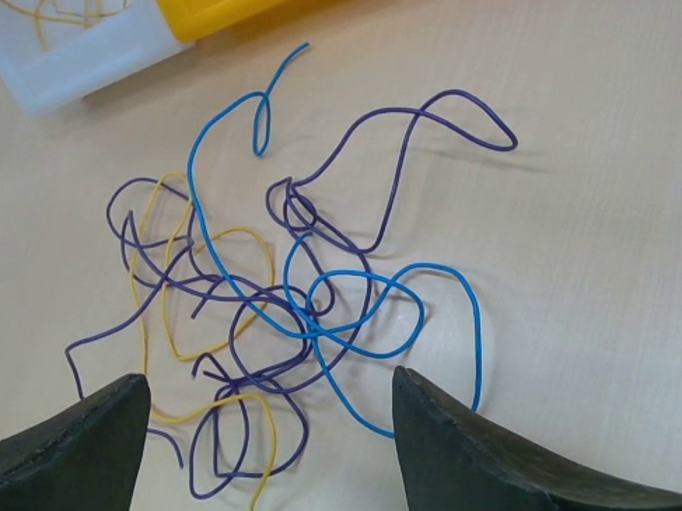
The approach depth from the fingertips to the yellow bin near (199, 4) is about 20.5 cm.
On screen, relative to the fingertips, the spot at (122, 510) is lower.
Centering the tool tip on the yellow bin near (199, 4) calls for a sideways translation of 3.7 cm to the left.
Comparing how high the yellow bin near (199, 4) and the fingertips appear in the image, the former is higher.
